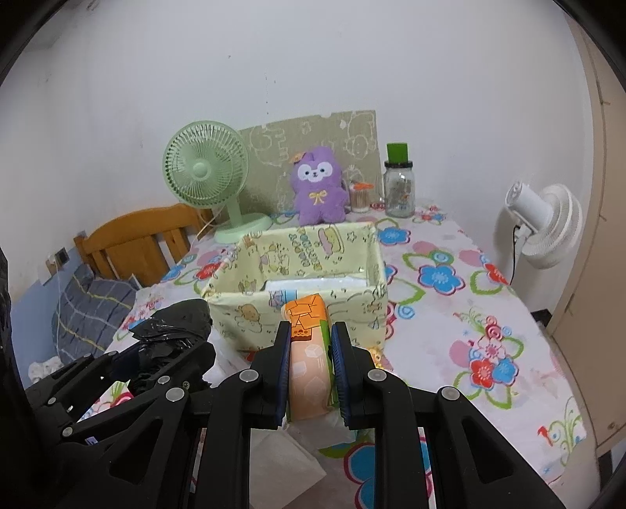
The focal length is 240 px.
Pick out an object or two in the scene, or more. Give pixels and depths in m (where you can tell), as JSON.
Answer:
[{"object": "black bag", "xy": [176, 325], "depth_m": 0.145}, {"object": "flowered tablecloth", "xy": [450, 298], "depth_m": 0.305}, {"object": "white fan", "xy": [544, 231]}]

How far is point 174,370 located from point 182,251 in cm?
82.8

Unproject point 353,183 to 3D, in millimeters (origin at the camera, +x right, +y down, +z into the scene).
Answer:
(115, -232, 625)

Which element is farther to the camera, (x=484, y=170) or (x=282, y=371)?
(x=484, y=170)

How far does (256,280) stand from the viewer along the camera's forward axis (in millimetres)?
366

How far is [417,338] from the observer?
262 millimetres

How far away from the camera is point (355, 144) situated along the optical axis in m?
0.610

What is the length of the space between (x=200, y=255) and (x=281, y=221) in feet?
0.808

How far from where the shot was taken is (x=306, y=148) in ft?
2.066

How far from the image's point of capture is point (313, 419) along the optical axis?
0.271ft

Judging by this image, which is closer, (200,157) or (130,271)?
(200,157)

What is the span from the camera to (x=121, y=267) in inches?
35.40

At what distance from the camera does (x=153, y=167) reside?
67.1cm

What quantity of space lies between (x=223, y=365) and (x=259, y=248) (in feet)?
0.603

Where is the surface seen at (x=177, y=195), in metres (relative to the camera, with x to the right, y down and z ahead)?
(-0.326, -0.178, 0.507)

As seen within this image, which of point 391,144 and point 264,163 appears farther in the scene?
point 264,163

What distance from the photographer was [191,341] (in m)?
0.138

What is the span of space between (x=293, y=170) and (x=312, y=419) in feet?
2.036
